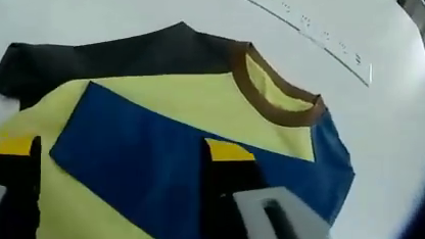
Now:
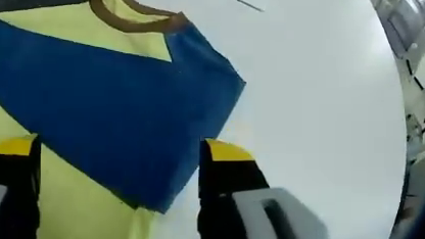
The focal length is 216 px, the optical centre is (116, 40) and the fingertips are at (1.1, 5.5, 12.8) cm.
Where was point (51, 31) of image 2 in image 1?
[192, 117]
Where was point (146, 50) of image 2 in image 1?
[297, 150]
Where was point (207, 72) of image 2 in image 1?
[336, 170]
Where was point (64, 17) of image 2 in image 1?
[207, 98]
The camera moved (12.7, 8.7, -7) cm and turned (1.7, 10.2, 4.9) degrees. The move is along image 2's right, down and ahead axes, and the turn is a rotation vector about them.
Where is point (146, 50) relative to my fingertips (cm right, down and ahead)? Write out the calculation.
In image 1: (297, 150)
Lens distortion: too large to triangulate
Estimated depth ≈ 23.3 cm
Right of the camera = (x - centre x) * depth / focal length = (146 - 116) * 23.3 / 216 = 3.2 cm
Down from the camera = (y - centre y) * depth / focal length = (50 - 40) * 23.3 / 216 = 1.1 cm
From the fingertips = (right, down, depth) - fingertips = (3.2, 1.1, 23.3) - (1.1, 5.5, 12.8) = (2.1, -4.4, 10.5) cm
Between the fingers? no
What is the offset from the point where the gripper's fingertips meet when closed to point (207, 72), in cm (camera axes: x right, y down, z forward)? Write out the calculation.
In image 1: (336, 170)
Lens distortion: too large to triangulate
Estimated depth ≈ 20.7 cm
Right of the camera ≈ 9.4 cm
Down from the camera ≈ 3.2 cm
From the fingertips = (right, down, depth) - fingertips = (9.4, 3.2, 20.7) - (1.1, 5.5, 12.8) = (8.3, -2.3, 7.9) cm
Between the fingers? no
